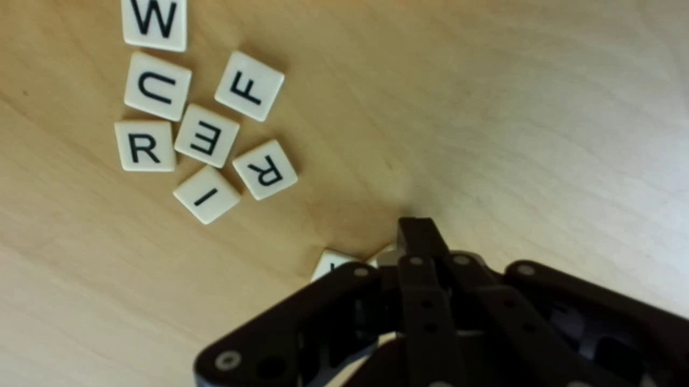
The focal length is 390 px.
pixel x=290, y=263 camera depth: 17.4 centimetres.
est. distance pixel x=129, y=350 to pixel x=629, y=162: 24.1 centimetres.
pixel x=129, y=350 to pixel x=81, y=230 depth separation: 2.8 centimetres.
